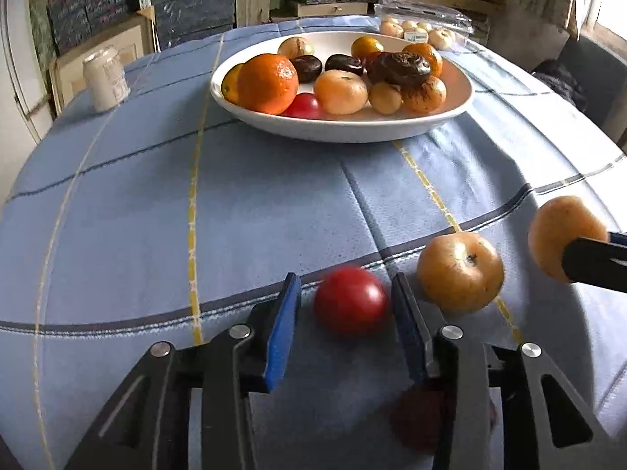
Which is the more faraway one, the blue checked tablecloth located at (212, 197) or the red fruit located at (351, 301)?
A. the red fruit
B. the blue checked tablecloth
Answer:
B
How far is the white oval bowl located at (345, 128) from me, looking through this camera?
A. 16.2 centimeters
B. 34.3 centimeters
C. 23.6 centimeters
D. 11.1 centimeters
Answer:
A
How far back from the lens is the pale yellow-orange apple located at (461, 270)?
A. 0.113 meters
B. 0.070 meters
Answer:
A
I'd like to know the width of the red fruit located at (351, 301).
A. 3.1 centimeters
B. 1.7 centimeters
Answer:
A
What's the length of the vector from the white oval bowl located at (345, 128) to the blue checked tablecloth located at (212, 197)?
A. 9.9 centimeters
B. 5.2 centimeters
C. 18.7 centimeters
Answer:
A
